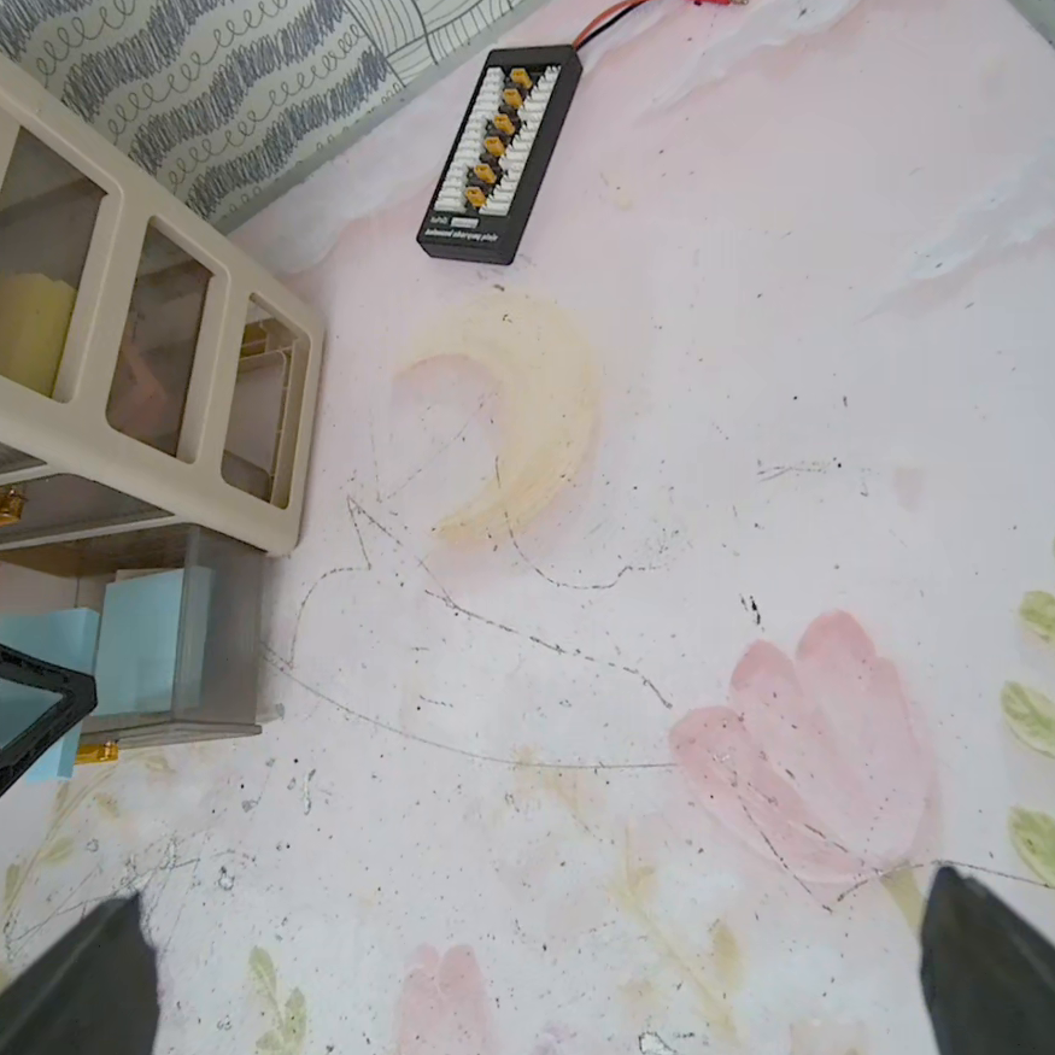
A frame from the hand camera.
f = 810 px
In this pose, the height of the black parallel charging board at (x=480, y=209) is 1.9 cm.
